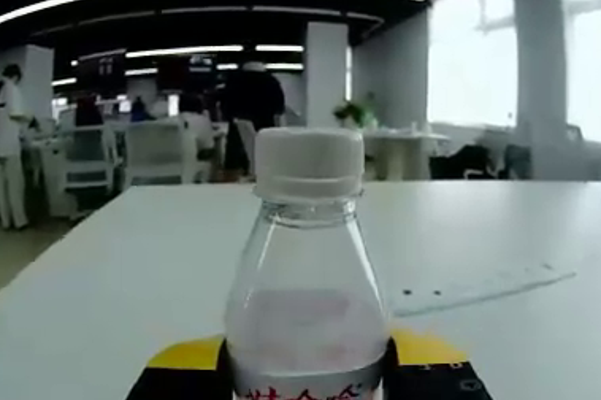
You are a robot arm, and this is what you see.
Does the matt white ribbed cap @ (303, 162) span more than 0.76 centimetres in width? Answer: Yes
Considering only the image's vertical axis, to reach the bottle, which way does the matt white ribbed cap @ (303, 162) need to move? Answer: Down
